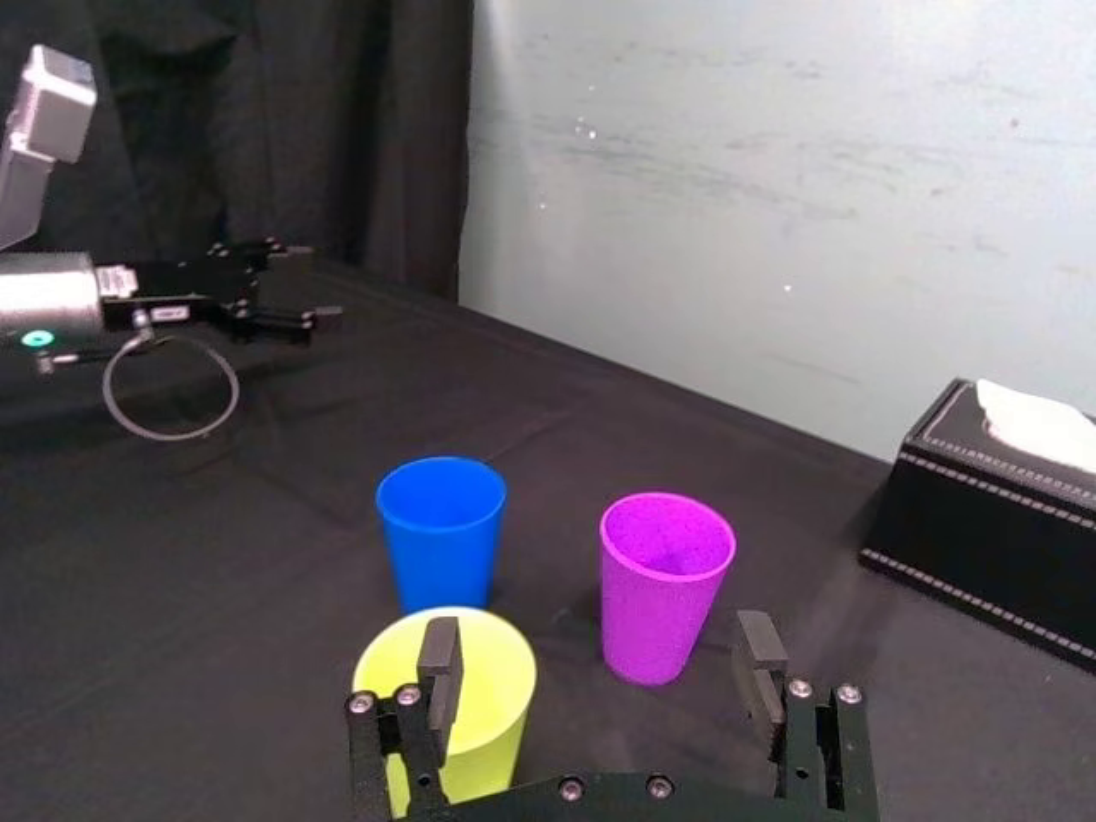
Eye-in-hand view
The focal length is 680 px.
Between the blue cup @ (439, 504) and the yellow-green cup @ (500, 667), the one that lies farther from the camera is the blue cup.
